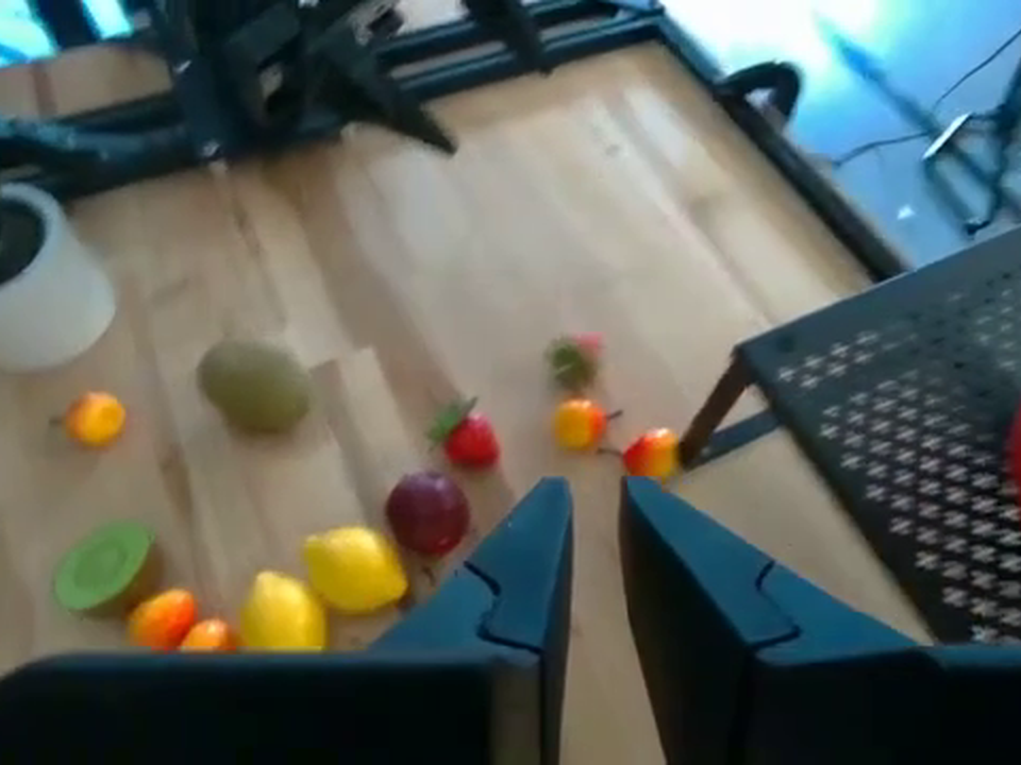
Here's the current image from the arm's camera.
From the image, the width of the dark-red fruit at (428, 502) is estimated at 44 mm.
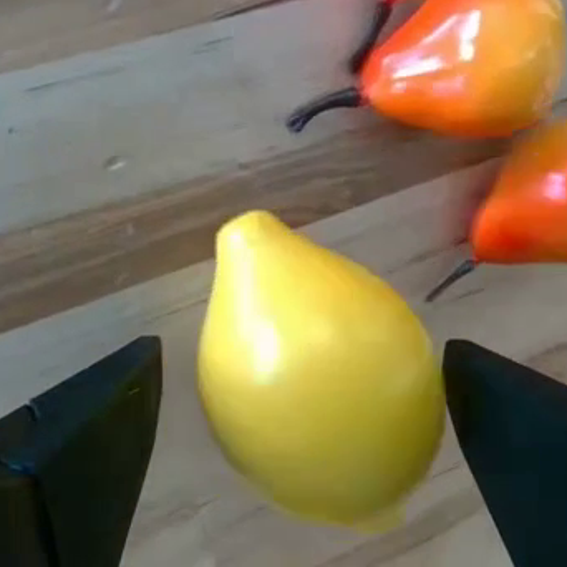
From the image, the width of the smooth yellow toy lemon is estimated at 45 mm.
